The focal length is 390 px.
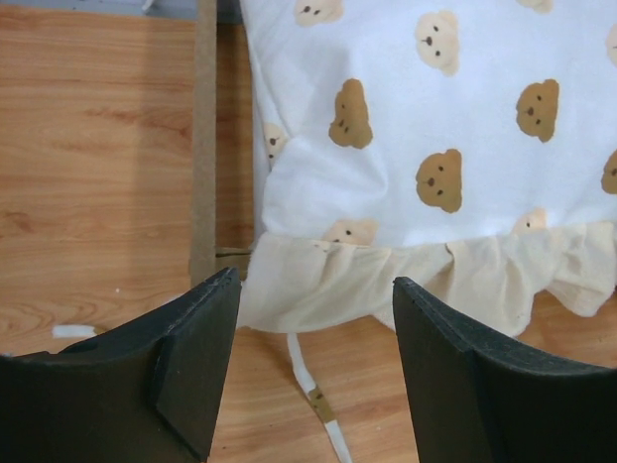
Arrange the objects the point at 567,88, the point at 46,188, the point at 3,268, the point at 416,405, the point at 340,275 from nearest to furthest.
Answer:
1. the point at 416,405
2. the point at 340,275
3. the point at 567,88
4. the point at 3,268
5. the point at 46,188

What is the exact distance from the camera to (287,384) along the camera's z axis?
31.8 centimetres

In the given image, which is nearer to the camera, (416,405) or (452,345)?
(452,345)

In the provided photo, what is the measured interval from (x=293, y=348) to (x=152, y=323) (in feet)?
0.73

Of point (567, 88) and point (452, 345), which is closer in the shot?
point (452, 345)

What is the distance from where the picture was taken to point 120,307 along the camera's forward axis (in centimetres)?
31.2

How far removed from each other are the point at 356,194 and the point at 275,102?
0.09m

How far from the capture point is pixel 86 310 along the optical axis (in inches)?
12.05

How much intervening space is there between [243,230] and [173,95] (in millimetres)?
165

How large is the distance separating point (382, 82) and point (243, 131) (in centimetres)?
21.2

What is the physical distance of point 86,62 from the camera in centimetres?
39.2

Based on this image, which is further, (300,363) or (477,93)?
(300,363)

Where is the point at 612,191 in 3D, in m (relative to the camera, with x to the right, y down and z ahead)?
(0.215, -0.028, 0.266)

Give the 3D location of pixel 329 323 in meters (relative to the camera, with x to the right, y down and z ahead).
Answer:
(0.013, 0.055, 0.231)

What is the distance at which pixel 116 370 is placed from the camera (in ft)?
0.20

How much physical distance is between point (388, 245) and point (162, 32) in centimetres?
36.9

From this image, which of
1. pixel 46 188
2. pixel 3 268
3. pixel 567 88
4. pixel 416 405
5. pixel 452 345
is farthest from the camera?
pixel 46 188

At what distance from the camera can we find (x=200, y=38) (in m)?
0.24

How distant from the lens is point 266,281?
0.705 ft

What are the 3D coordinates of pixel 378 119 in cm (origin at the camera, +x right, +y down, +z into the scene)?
(4.1, -6.5, 22.4)

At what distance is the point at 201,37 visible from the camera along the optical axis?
0.805 feet

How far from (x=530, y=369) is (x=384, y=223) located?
16.8 centimetres

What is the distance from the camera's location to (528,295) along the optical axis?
0.865ft
